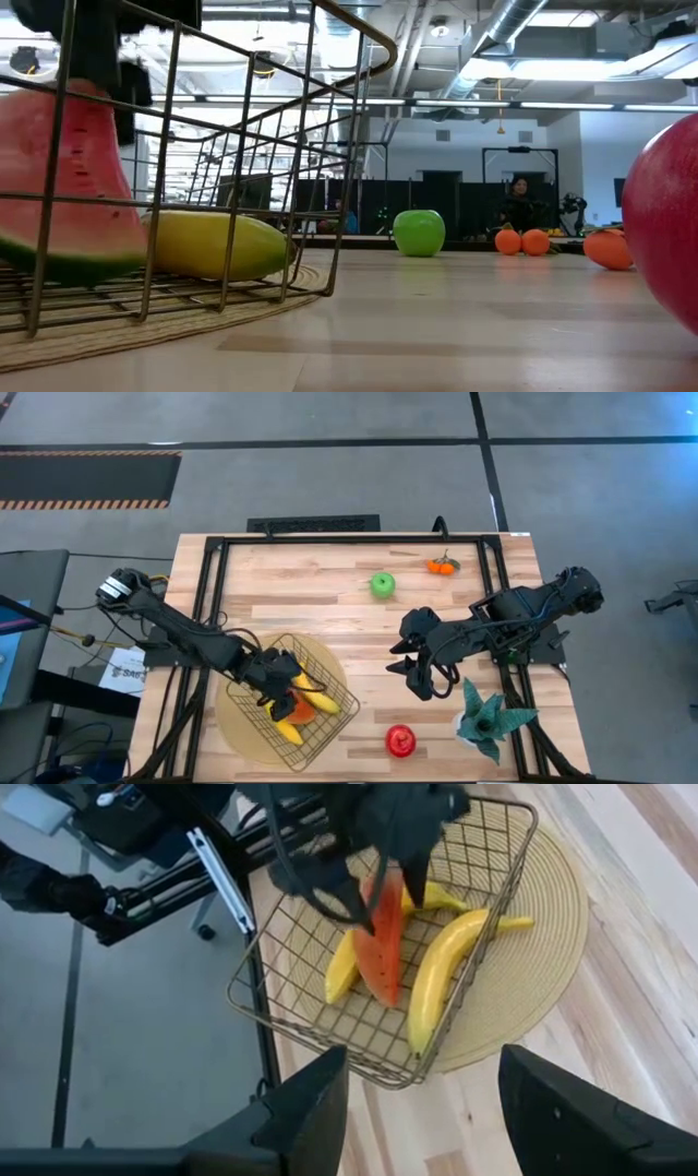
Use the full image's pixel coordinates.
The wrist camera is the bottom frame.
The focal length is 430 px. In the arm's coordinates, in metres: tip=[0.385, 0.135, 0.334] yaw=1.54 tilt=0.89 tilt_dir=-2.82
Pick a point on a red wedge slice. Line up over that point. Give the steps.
Red wedge slice: pixel (384, 940)
Going straight down, the gripper lands at: (544, 1164)
Gap right in the picture ≈ -0.119 m
Gap up in the picture ≈ 0.218 m
Picture right, in the arm's axes = (cos(yaw), sin(yaw)) = (cos(1.54), sin(1.54)) = (0.031, 1.000)
Picture up, in the arm's axes = (-sin(yaw), cos(yaw)) = (-1.000, 0.031)
Move = gap right · picture right + gap up · picture up = -0.119 · (0.031, 1.000) + 0.218 · (-1.000, 0.031) = (-0.222, -0.112) m
Goal = tip + move = (0.385, 0.135) + (-0.222, -0.112) = (0.163, 0.023) m
Length of the move = √((-0.222)² + (-0.112)²) = 0.249 m
Lined up before the move (within 0.02 m)? 0.249 ≥ 0.02, so no
